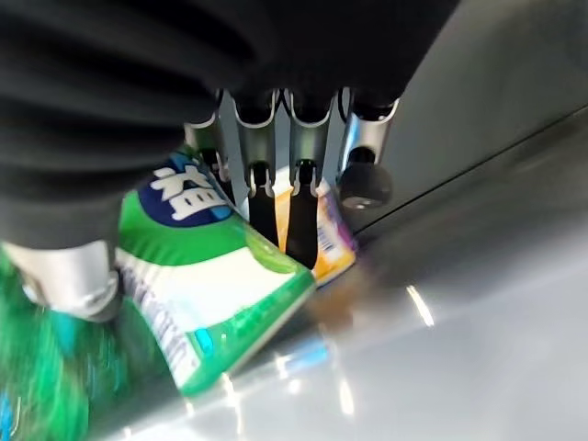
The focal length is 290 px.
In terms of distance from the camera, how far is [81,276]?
7.2cm

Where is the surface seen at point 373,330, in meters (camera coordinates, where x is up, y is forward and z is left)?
(-0.035, 0.106, -0.034)

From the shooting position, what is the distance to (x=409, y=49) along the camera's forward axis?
6.8 centimetres

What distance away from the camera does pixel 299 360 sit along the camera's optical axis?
0.108 m

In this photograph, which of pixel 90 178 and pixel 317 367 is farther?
pixel 317 367

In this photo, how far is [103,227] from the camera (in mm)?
66

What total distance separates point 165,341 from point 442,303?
89 millimetres

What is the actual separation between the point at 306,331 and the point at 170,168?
8.0cm

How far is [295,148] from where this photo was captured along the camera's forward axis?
4.94 inches

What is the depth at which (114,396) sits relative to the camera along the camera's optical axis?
102 millimetres

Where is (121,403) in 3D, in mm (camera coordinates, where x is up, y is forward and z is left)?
(-60, 103, 56)

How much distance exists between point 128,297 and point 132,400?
0.046m

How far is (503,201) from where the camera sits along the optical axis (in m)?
0.156

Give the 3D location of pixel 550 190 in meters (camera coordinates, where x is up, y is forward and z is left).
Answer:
(0.020, 0.133, -0.124)

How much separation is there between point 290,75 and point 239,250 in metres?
0.047

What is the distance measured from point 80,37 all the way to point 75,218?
34mm

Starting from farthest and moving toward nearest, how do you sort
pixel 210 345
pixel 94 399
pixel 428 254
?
pixel 428 254
pixel 94 399
pixel 210 345

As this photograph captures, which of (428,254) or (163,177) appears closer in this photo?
(163,177)

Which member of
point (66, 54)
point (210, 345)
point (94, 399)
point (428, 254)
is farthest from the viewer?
point (428, 254)

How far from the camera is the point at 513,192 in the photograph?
0.161 m

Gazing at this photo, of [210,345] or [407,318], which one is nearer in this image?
[210,345]

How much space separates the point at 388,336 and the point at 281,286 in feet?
0.166

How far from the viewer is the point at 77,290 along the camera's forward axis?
7.4cm
